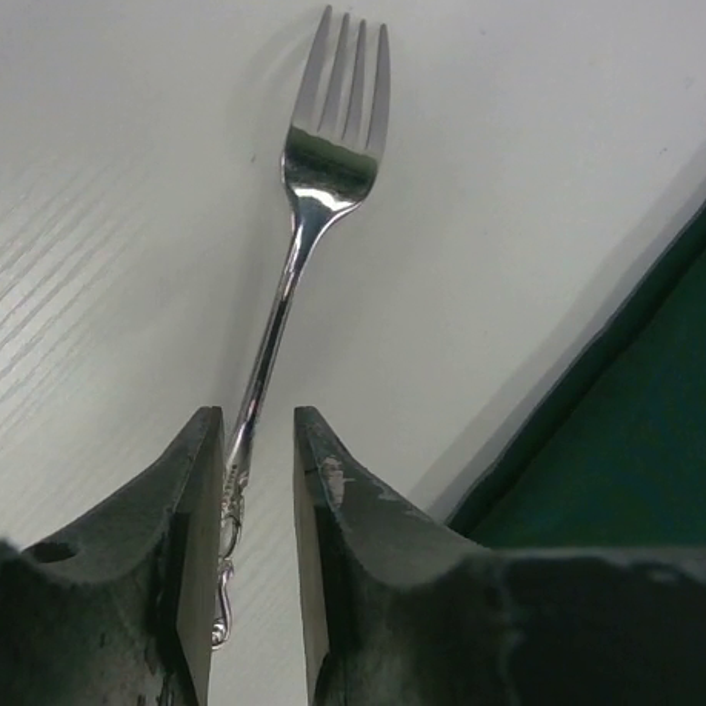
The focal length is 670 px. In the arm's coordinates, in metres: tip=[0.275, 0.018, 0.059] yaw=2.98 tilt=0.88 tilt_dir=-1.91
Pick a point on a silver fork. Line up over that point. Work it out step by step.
Silver fork: pixel (334, 143)
Spot straight below the gripper: (224, 399)
Gap right in the picture: about 0.025 m
Gap up in the picture: about 0.069 m
Picture right, in the arm's axes = (cos(yaw), sin(yaw)) = (cos(2.98), sin(2.98)) = (-0.987, 0.161)
Picture up, in the arm's axes = (-sin(yaw), cos(yaw)) = (-0.161, -0.987)
Move = gap right * picture right + gap up * picture up = 0.025 * (-0.987, 0.161) + 0.069 * (-0.161, -0.987) = (-0.036, -0.064) m
Goal = tip + move = (0.275, 0.018) + (-0.036, -0.064) = (0.239, -0.046) m
Length of the move = sqrt((-0.036)^2 + (-0.064)^2) = 0.073 m
Lined up already (within 0.02 m)? 0.073 >= 0.02, so no
